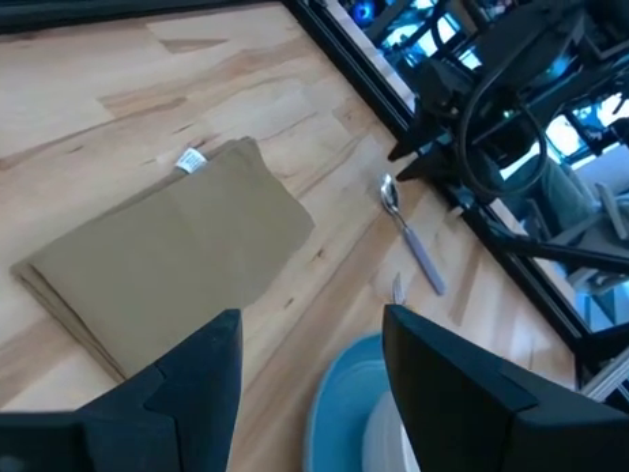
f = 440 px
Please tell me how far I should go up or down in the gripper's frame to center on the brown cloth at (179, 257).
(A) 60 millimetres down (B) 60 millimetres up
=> (A) 60 millimetres down
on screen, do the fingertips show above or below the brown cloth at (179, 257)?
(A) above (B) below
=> (B) below
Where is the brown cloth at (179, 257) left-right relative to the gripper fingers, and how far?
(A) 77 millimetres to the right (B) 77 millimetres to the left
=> (B) 77 millimetres to the left
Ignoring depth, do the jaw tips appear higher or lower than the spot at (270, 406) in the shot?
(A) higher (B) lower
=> (A) higher
